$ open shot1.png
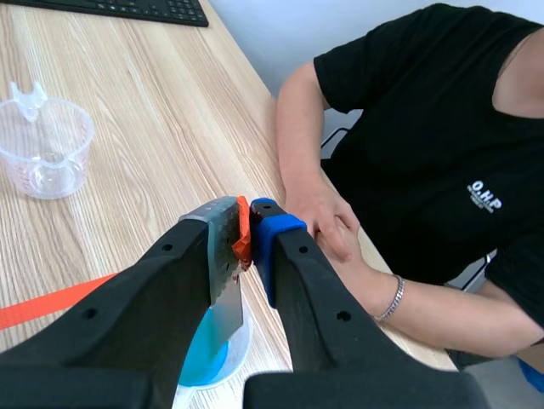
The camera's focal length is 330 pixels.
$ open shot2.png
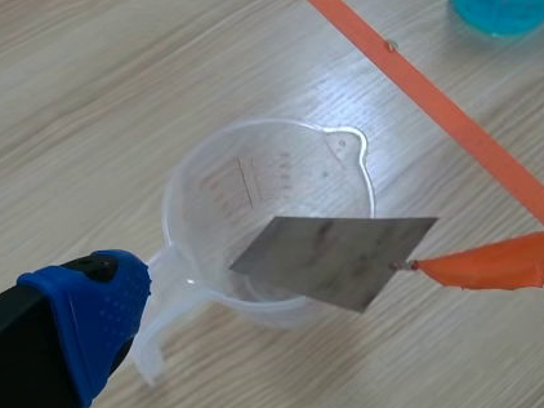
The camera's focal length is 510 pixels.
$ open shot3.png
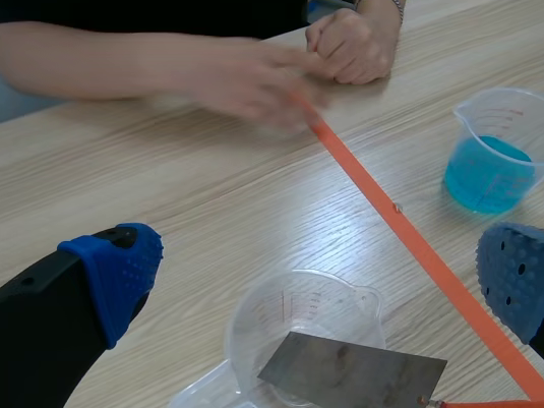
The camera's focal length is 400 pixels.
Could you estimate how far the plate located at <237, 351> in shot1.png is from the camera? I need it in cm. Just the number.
31.7
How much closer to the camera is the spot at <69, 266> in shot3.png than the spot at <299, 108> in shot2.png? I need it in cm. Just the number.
27.2
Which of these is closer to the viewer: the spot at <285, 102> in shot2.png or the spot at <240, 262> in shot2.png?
spot at <240, 262> in shot2.png
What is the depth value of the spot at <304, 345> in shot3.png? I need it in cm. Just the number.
27.7
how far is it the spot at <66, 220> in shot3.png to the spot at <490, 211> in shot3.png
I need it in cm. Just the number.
40.2
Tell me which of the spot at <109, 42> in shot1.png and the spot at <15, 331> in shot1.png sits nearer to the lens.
spot at <15, 331> in shot1.png
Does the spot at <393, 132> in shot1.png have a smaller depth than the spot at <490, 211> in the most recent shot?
No.
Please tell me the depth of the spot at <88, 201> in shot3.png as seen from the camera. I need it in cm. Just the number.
40.1
